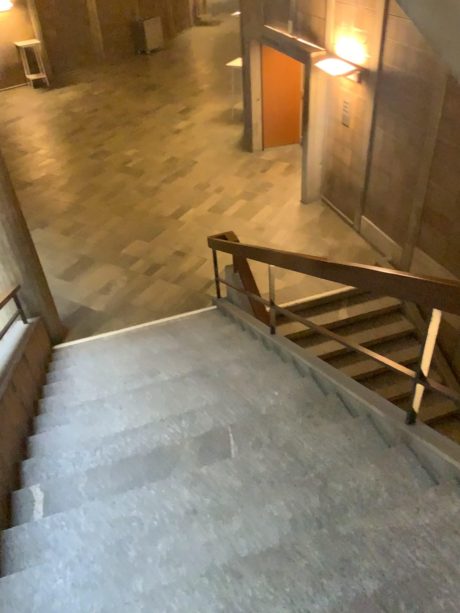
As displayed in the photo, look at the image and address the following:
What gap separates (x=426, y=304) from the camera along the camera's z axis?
2.08m

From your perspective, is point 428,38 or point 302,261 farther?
point 302,261

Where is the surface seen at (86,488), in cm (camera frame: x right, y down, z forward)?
(-75, 99, 266)

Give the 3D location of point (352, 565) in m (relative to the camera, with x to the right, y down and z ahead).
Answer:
(0.44, 0.95, 1.82)

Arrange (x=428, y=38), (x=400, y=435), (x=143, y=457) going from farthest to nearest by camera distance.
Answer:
(x=143, y=457)
(x=400, y=435)
(x=428, y=38)

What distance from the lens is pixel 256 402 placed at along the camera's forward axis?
334cm

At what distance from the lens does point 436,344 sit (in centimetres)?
217

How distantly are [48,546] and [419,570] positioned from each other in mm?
1547

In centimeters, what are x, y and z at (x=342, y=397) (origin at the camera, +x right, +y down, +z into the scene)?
(70, 60, 311)

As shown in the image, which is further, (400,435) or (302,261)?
(302,261)

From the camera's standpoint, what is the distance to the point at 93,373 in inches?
179

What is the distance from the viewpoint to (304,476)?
241 cm

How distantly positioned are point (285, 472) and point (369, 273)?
1050 mm

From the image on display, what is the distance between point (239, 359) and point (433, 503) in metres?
2.29

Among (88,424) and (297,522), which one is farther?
(88,424)

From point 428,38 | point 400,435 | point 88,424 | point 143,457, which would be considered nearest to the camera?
point 428,38

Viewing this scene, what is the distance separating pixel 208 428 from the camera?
3.08 m

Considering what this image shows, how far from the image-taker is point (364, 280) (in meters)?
2.49

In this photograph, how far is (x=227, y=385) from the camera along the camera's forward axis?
372 cm

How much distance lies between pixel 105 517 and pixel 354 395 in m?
1.49

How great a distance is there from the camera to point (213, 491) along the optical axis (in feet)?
8.02

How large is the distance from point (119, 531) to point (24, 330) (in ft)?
9.13

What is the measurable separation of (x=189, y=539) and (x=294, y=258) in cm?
165
